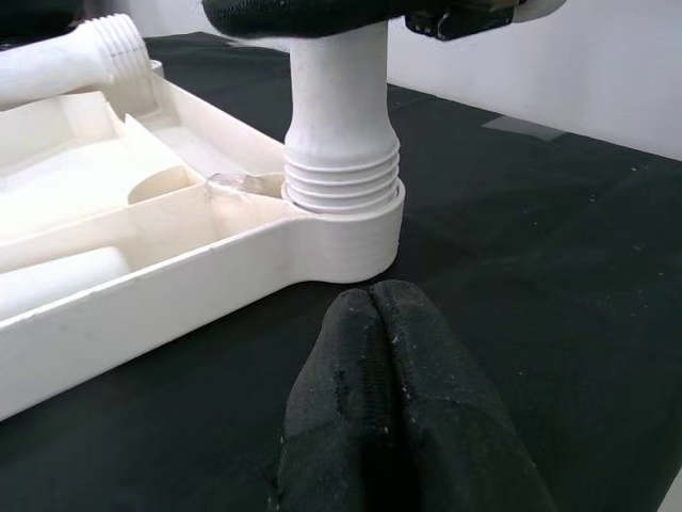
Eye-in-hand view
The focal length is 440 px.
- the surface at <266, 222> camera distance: 18.5cm
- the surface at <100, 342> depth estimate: 15.7cm
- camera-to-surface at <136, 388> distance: 16.0cm
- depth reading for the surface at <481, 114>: 37.6cm
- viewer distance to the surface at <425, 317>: 7.7cm
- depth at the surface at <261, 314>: 19.0cm
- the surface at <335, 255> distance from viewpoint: 18.9cm
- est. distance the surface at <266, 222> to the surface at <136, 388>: 8.1cm
